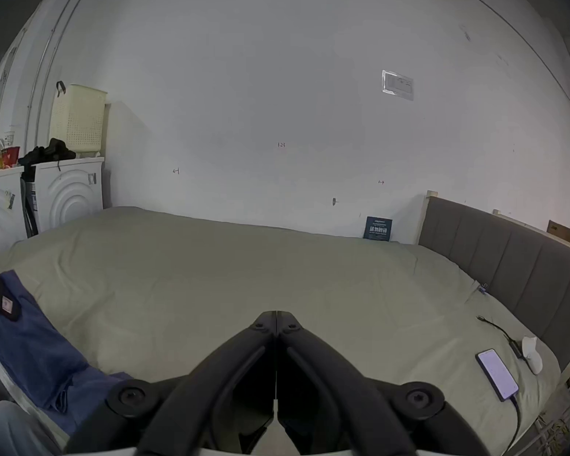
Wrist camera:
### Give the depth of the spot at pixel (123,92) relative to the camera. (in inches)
39.1 in

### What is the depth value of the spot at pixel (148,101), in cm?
102.3 cm

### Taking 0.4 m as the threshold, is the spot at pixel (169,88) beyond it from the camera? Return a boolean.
True

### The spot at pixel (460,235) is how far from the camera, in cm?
74.8 cm

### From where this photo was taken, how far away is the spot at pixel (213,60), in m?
0.952 m

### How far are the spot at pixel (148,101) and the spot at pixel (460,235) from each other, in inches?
77.5 in

